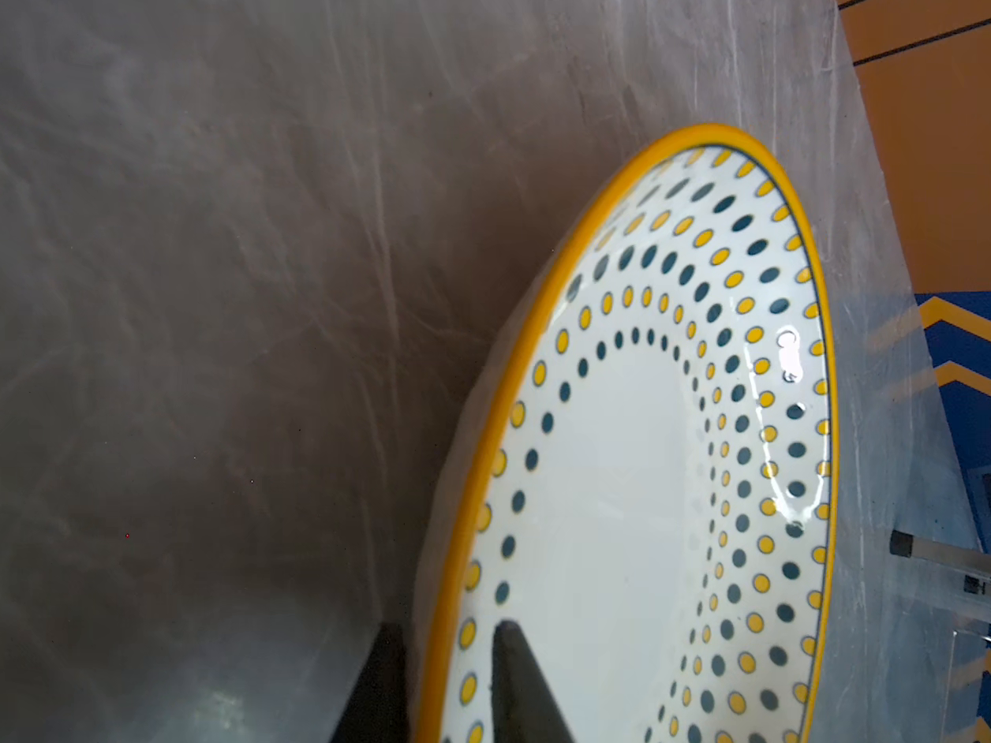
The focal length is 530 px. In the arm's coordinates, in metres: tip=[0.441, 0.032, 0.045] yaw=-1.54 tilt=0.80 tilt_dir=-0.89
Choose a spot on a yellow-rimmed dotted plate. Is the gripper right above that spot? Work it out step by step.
Yellow-rimmed dotted plate: pixel (642, 532)
Where the gripper would land: (380, 596)
Gap right in the image ≈ 0.090 m
Gap up in the image ≈ -0.005 m (measured parallel to the ground, though from here the point appears above the landing spot)
Image right, in the arm's axes = (cos(yaw), sin(yaw)) = (cos(-1.54), sin(-1.54)) = (0.031, -1.000)
Image up, in the arm's axes = (-sin(yaw), cos(yaw)) = (1.000, 0.031)
Move = gap right × image right + gap up × image up = 0.090 × (0.031, -1.000) + (-0.005) × (1.000, 0.031) = (-0.002, -0.090) m
New position = tip + move = (0.441, 0.032) + (-0.002, -0.090) = (0.439, -0.058) m
Length of the move = √((-0.002)² + (-0.090)²) = 0.090 m
Lined up (within 0.02 m)? 0.090 ≥ 0.02, so no
